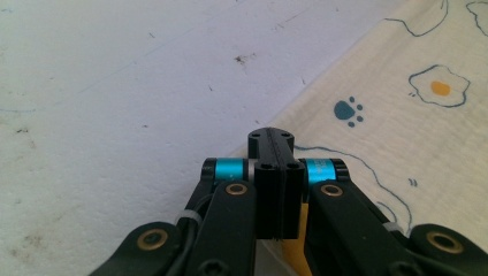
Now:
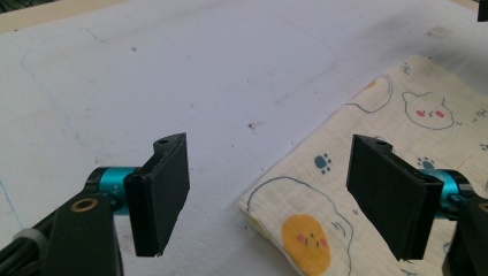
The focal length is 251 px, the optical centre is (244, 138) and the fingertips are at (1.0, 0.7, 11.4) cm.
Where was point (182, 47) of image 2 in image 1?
out of view
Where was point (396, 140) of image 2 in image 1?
[468, 68]
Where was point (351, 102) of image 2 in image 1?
[393, 18]
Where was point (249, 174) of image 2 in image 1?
[236, 129]
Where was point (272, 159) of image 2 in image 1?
[272, 105]
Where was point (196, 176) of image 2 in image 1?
[151, 136]
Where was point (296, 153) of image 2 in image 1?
[308, 97]
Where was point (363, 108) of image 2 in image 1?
[408, 28]
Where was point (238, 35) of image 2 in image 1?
out of view
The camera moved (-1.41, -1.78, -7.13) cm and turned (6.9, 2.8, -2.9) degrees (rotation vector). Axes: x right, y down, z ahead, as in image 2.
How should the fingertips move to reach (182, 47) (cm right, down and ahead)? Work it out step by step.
In image 1: out of view, so can't triangulate
Depth by eye: about 27.6 cm
Right of the camera = (x - centre x) * depth / focal length = (182 - 244) * 27.6 / 251 = -6.8 cm
Down from the camera = (y - centre y) * depth / focal length = (47 - 138) * 27.6 / 251 = -10.0 cm
From the fingertips = (right, down, depth) - fingertips = (-6.8, -10.0, 27.6) - (1.0, 0.7, 11.4) = (-7.8, -10.7, 16.2) cm
Would the fingertips close on that exact spot? no
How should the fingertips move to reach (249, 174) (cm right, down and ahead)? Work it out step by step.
In image 1: (236, 129)
Lens distortion: small
Without the rotation = (236, 129) rotated by (-6.9, -2.8, 2.9) degrees = (223, 159)
Disparity in x = 223 - 249 = -26 px
Pixels from centre = 223 - 244 = -21 px
Depth = (focal length * move right - pixels from centre * move ahead) / disparity = (251 * (-1.41) - (-21) * (-7.13)) / (-26) = (-353.91 - 149.73) / (-26) = -503.64 / (-26) = 19.4 cm
Right of the camera = (x - centre x) * depth / focal length = (249 - 244) * 19.4 / 251 = 0.4 cm
Down from the camera = (y - centre y) * depth / focal length = (174 - 138) * 19.4 / 251 = 2.8 cm
From the fingertips = (right, down, depth) - fingertips = (0.4, 2.8, 19.4) - (1.0, 0.7, 11.4) = (-0.6, 2.1, 8.0) cm
Would the fingertips close on that exact spot? no
